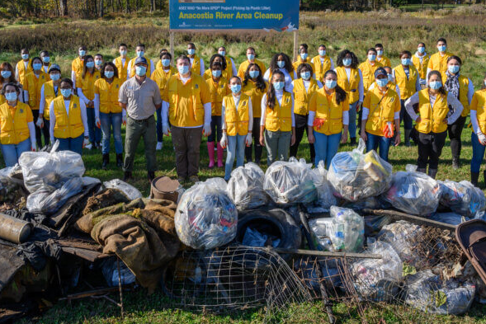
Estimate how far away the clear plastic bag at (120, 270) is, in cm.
404.7
